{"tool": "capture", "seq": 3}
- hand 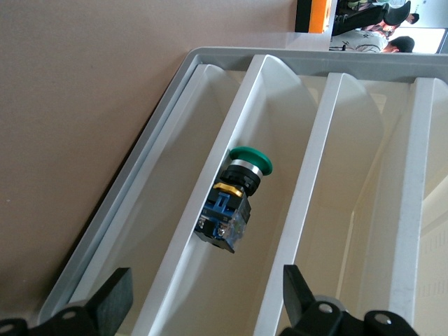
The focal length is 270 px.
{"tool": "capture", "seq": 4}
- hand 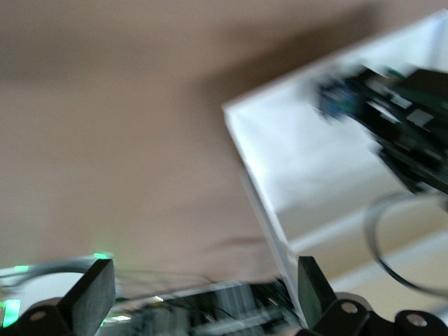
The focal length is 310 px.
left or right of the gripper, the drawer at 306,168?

right

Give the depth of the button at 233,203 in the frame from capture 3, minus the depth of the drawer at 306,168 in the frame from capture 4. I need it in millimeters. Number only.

-267

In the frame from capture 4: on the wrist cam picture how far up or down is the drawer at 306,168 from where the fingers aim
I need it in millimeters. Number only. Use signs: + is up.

4

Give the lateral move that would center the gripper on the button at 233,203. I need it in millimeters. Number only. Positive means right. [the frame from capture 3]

16

